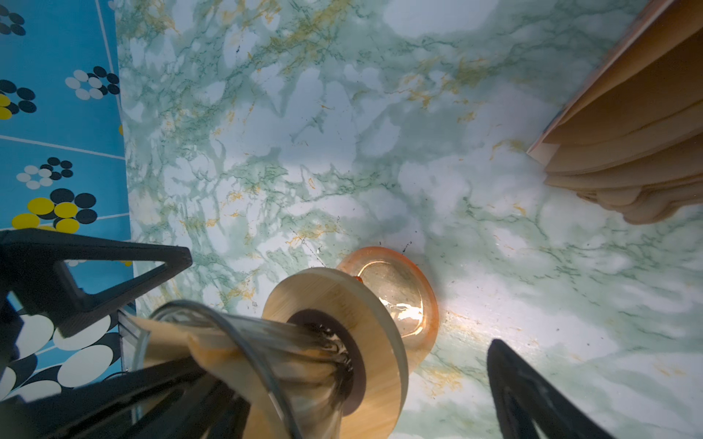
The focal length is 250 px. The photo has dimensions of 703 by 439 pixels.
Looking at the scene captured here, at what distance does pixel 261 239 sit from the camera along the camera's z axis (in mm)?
305

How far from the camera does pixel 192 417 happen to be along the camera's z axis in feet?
0.197

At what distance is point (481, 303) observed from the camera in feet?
0.637

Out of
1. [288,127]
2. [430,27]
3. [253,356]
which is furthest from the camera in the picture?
[288,127]

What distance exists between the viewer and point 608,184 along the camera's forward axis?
0.127 meters

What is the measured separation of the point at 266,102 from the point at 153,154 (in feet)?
0.898

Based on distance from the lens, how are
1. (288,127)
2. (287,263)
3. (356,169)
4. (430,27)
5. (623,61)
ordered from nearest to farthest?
(623,61)
(430,27)
(356,169)
(288,127)
(287,263)

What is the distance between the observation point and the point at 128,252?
16.0cm

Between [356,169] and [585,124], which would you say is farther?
[356,169]

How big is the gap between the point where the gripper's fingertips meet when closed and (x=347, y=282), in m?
0.043

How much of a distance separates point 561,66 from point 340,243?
0.213 m

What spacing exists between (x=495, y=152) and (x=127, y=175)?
60.4 centimetres

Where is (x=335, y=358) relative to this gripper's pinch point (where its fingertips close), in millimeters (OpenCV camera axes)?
(-18, 24, 39)

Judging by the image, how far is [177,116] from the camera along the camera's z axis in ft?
1.179

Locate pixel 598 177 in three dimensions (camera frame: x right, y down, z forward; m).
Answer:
(0.121, -0.018, 0.131)

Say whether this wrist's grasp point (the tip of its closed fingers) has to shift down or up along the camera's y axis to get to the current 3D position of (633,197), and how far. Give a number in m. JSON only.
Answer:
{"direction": "up", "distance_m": 0.058}

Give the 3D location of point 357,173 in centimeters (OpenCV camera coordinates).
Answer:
(-1.3, -3.6, 23.2)

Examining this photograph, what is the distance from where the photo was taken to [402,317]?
0.720ft

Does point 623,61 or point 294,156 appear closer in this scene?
point 623,61

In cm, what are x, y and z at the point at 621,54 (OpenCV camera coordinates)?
(10.3, -6.2, 10.1)

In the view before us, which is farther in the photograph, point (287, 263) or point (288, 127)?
point (287, 263)

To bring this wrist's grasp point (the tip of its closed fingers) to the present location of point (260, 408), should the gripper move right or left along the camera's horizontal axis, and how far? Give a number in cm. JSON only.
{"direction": "left", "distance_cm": 3.1}

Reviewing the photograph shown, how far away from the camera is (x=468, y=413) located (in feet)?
0.686

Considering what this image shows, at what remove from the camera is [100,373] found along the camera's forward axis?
1.767 feet

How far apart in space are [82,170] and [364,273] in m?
0.600

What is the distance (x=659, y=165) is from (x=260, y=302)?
1.207 ft

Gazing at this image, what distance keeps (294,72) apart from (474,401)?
33.3 cm
